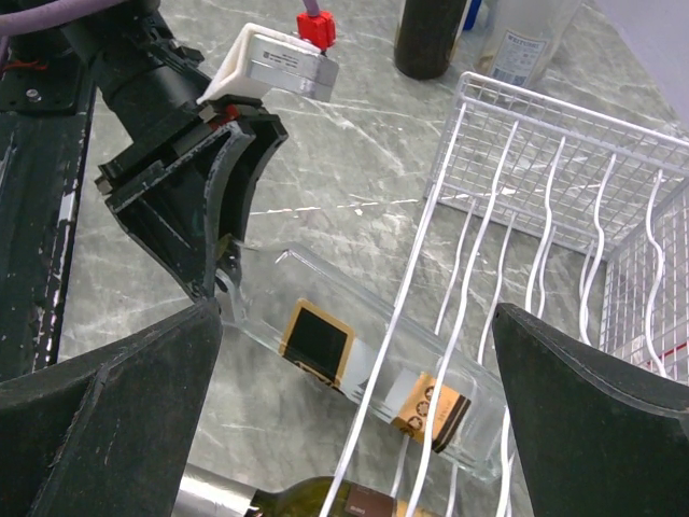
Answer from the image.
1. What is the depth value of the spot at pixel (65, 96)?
Looking through the camera, the spot at pixel (65, 96) is about 19.4 inches away.
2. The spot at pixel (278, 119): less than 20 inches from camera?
yes
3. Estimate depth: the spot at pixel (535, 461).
The range from the camera to the spot at pixel (535, 461) is 4.2 inches.
